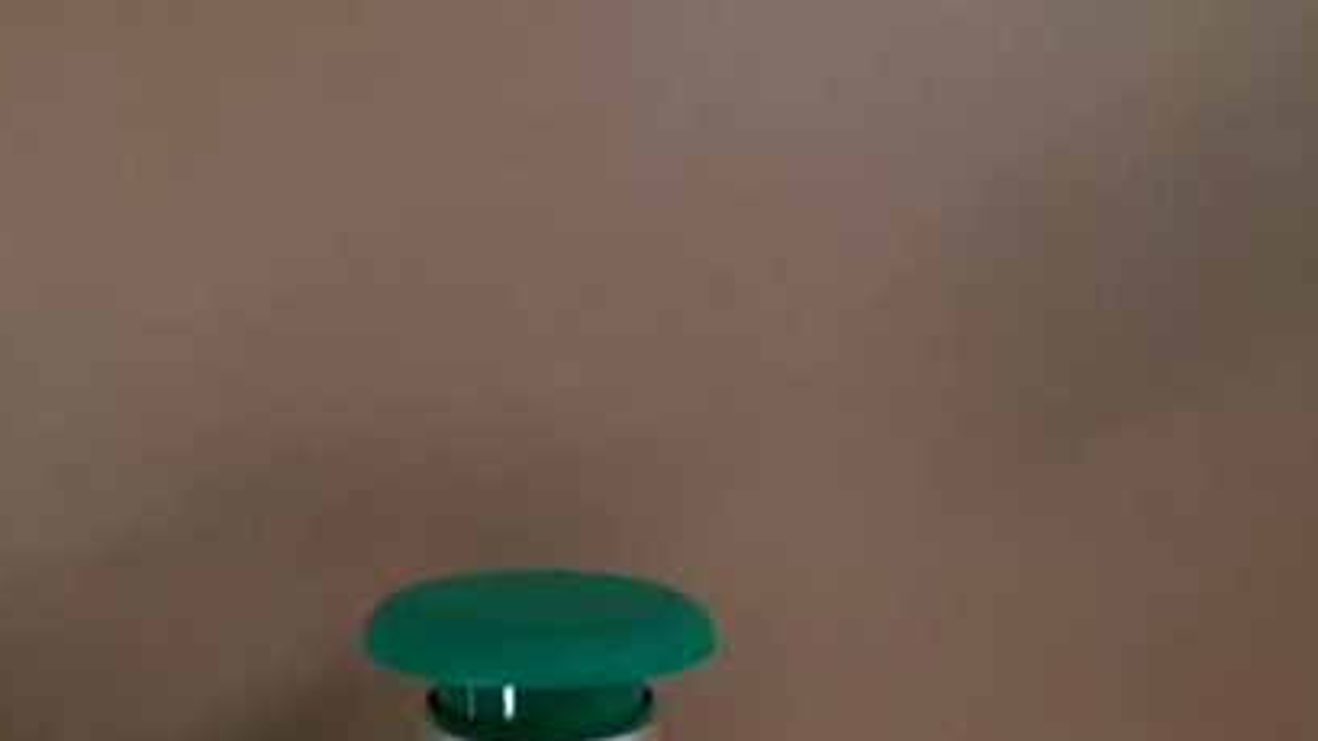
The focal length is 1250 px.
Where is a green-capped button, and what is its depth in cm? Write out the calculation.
Position in the image: (526, 655)
Edges: (375, 657), (704, 657)
Size in the image = 704 - 375 = 329 px
Physical size ~ 3.4 cm
Depth = focal length * physical size / size in the image = 1250 * 3.4 / 329 = 12.9 cm
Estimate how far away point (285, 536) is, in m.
0.351
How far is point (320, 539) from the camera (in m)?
0.352
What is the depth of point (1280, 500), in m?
0.359
